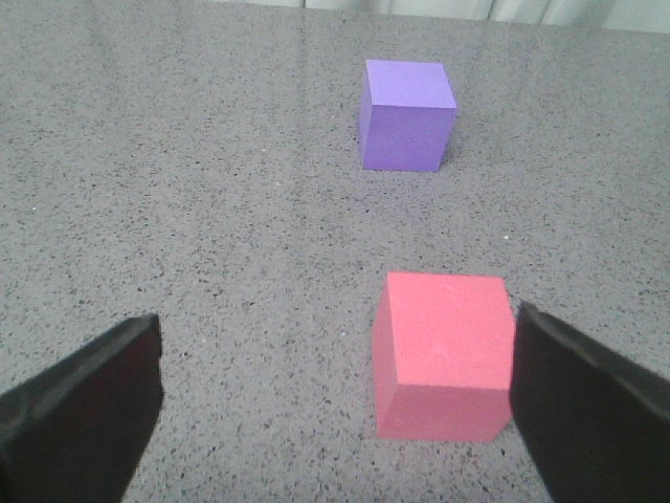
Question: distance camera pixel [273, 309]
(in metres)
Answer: Around 0.309 metres.

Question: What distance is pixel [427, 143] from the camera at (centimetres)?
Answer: Maybe 38.5 centimetres.

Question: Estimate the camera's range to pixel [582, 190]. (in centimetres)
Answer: It's 40.7 centimetres away.

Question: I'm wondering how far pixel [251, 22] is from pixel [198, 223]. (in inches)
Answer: About 11.8 inches.

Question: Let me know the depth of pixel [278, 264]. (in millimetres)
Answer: Its depth is about 332 millimetres.

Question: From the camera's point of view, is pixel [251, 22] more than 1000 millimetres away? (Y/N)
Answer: N

